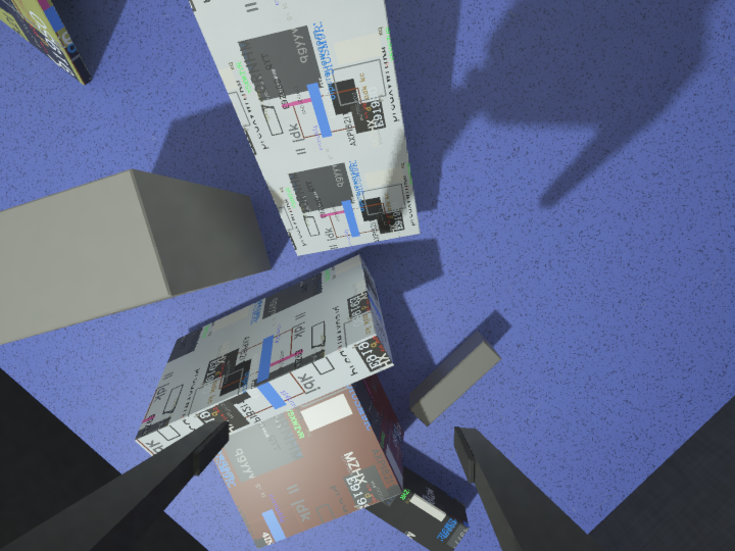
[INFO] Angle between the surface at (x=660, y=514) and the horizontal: 90°
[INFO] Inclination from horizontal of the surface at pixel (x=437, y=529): 0°
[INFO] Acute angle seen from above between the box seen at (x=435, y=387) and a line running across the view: 45°
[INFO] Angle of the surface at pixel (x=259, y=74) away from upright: 49°
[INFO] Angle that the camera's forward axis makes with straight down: 8°
